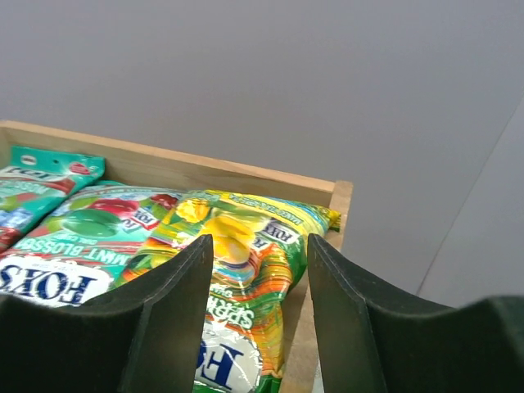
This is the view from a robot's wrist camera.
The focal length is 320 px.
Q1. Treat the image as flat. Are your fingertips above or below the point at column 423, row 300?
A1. Above

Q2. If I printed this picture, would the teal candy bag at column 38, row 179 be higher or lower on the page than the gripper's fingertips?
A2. Higher

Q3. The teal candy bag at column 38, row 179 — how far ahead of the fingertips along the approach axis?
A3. Approximately 13.3 cm

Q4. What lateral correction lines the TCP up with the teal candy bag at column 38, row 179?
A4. 21.8 cm to the left

